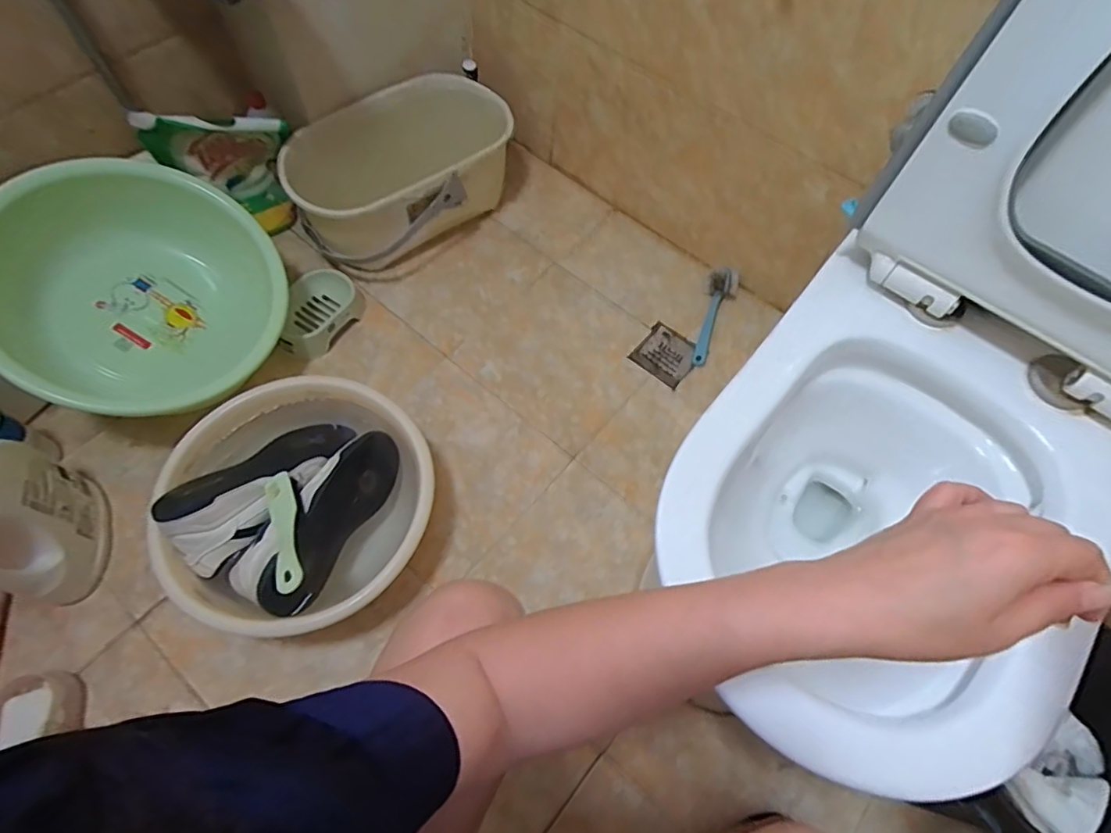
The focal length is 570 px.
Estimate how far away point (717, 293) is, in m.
1.04
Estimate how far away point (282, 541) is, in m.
0.67
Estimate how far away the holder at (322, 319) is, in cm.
100.9
